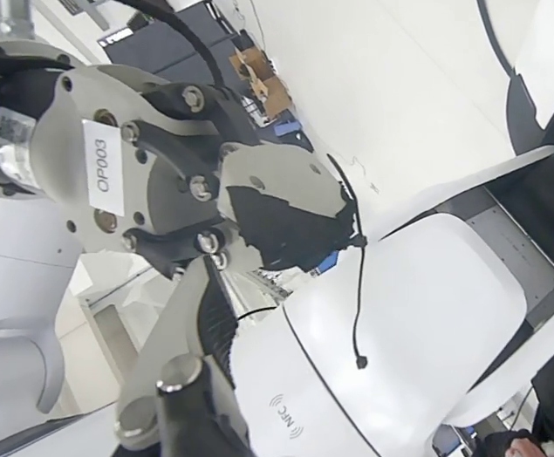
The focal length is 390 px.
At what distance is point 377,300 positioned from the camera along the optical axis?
1.125 feet

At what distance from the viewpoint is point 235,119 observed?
0.158m

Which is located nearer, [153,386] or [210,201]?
[153,386]

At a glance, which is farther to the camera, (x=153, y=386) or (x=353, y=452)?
(x=353, y=452)

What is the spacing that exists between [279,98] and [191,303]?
476.3cm

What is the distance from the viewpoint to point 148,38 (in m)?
4.807

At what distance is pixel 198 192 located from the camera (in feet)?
0.493

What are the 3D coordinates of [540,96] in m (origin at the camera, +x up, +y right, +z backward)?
(0.249, 0.479, -0.608)

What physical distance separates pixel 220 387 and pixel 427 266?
11.42 inches

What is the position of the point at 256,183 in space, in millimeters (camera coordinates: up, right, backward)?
(15, -5, -139)

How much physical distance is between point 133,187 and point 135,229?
1.7 centimetres

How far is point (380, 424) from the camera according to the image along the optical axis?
1.070 ft

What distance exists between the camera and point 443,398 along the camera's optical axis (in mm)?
308

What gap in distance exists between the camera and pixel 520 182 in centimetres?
57.3

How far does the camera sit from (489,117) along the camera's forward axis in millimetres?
1352

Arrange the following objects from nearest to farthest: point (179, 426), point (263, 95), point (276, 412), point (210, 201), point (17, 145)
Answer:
point (179, 426) < point (210, 201) < point (17, 145) < point (276, 412) < point (263, 95)

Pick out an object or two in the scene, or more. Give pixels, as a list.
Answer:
- thin black zip tie [359, 305]

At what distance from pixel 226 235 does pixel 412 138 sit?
7.255 ft
